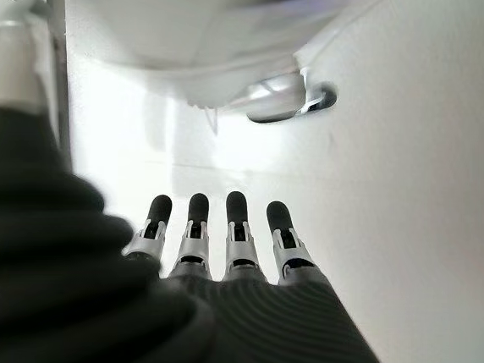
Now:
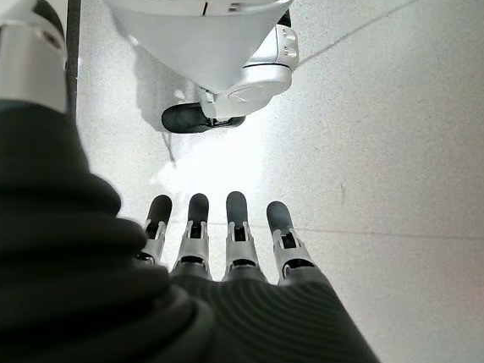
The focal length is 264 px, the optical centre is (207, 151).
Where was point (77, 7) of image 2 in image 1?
out of view
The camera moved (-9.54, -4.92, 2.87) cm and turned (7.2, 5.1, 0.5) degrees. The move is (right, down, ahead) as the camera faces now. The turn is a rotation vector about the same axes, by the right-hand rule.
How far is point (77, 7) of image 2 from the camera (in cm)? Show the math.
Match in image 1: out of view, so can't triangulate
Depth by eye ≈ 55.4 cm
